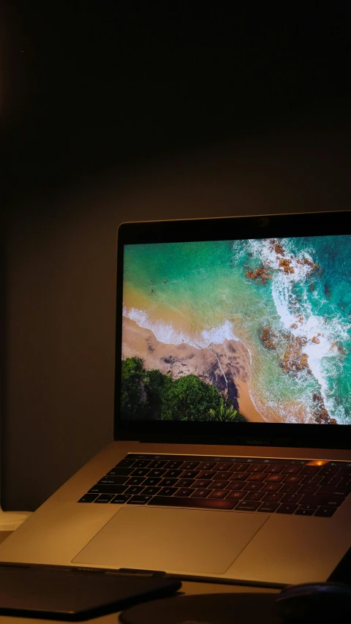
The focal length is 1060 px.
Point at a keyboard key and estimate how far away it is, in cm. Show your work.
Location: (193, 502)
Edges: (150, 500), (235, 504)
Span in the image = √((235 - 150)² + (504 - 500)²) = 85 px
Actual span ≈ 8.9 cm
Distance = focal length × actual span / span in the image = 1060 × 8.9 / 85 = 111.0 cm
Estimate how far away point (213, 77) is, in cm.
140.4
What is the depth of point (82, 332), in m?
1.440
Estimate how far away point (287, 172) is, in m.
1.360
